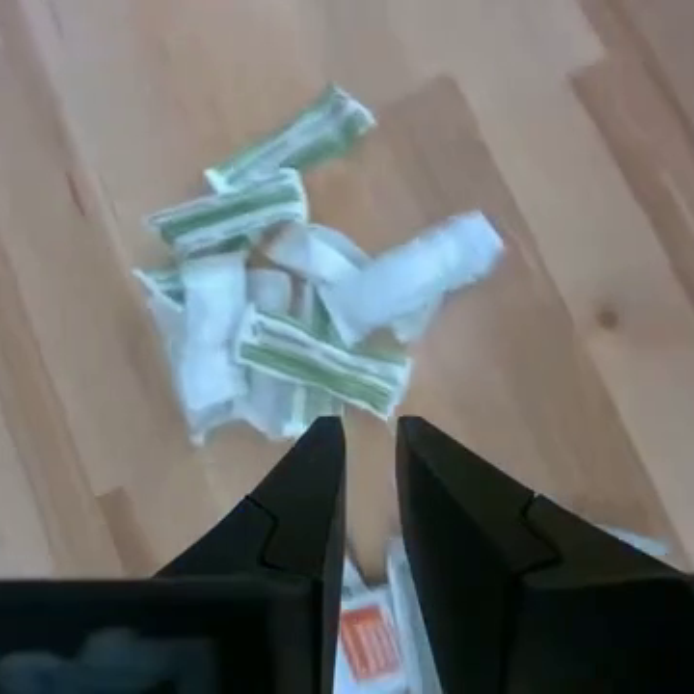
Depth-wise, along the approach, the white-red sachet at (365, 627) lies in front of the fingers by 6 cm.
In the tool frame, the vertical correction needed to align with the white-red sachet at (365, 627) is 10 cm down.
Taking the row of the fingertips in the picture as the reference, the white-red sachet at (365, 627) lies below it.
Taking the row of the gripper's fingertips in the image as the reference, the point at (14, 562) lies below it.
